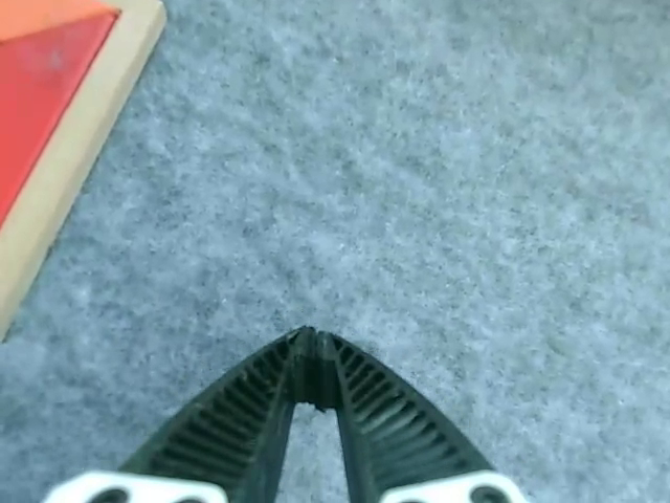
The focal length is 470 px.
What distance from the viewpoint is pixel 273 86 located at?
6.25 inches

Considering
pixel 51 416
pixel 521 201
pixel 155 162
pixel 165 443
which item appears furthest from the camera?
pixel 521 201

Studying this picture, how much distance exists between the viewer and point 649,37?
0.648 feet

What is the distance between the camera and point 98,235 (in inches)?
5.37

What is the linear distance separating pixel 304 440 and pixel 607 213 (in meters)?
0.132

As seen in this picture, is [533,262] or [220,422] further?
[533,262]

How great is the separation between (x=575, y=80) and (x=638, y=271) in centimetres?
7.7

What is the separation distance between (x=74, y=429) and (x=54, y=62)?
0.103m

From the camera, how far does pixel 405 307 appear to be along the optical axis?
0.491ft

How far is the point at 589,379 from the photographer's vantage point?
15.6cm

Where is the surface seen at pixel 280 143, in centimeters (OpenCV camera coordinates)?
(-2.2, -3.6, 15.4)

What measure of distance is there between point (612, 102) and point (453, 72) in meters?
0.066

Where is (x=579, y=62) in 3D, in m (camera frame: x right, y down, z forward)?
(0.091, -0.075, 0.187)

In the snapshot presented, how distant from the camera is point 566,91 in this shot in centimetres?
18.2

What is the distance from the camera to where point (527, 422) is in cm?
14.9

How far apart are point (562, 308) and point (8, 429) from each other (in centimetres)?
16.7

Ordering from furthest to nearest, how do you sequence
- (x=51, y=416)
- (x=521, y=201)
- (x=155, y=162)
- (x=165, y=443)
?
(x=521, y=201)
(x=155, y=162)
(x=51, y=416)
(x=165, y=443)

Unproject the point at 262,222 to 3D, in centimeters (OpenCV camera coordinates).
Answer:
(-2.6, -0.9, 14.6)

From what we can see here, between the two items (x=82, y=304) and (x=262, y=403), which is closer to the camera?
(x=262, y=403)

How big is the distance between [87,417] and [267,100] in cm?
10.8

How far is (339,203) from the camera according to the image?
0.502 feet

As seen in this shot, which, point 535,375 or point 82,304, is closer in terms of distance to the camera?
point 82,304

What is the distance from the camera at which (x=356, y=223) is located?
153 mm
